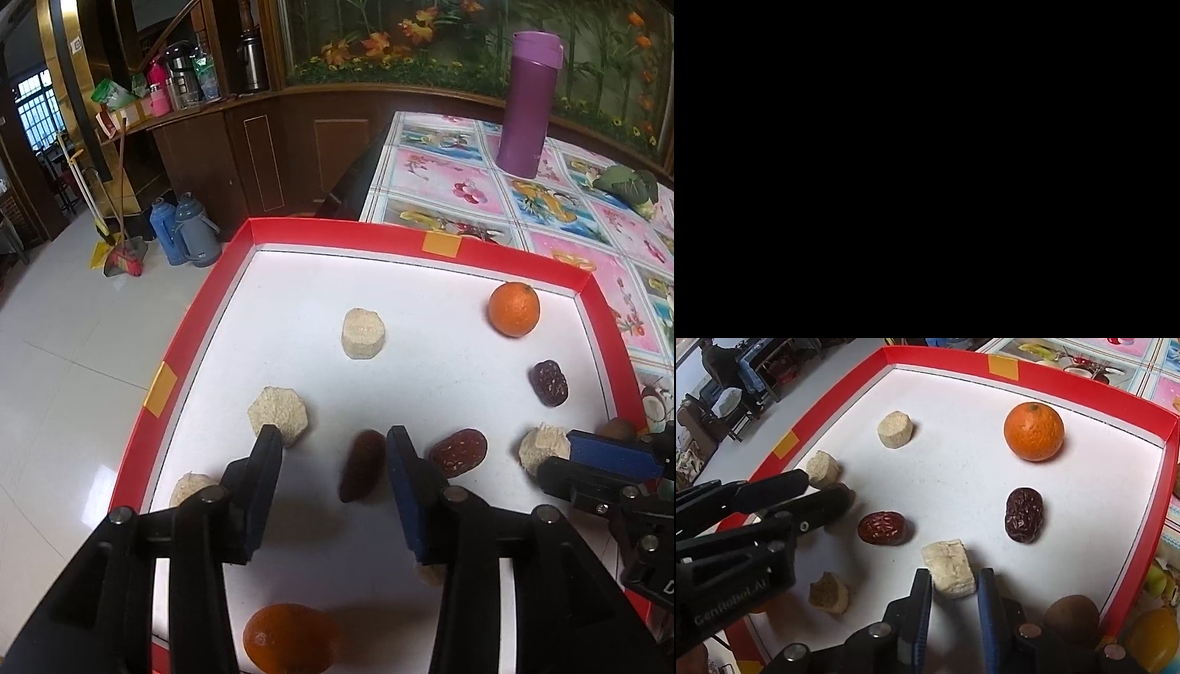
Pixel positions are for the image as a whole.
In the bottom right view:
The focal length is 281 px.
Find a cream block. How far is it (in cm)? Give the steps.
Position in the image: (949, 570)
Edge pixels: (940, 541), (959, 597)
Span in pixels = √((959 - 940)² + (597 - 541)²) = 59 px
True span ≈ 2.7 cm
Depth = focal length · true span / span in pixels = 281 · 2.7 / 59 = 12.9 cm
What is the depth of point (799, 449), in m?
0.220
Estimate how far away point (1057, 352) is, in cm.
21.6
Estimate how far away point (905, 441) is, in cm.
18.8
